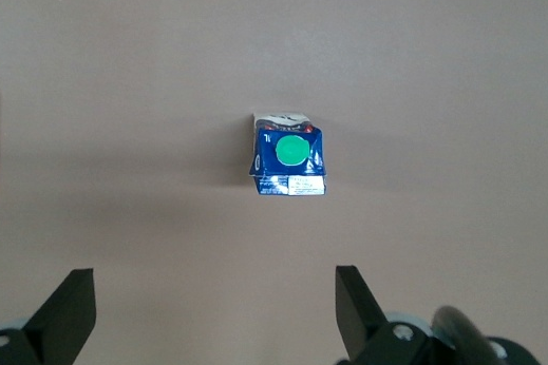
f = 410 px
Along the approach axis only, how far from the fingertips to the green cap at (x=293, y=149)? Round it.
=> 27 centimeters
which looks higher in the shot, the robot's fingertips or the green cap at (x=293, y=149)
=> the green cap at (x=293, y=149)
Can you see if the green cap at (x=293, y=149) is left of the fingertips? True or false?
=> false
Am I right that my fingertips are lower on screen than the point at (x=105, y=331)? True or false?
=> false
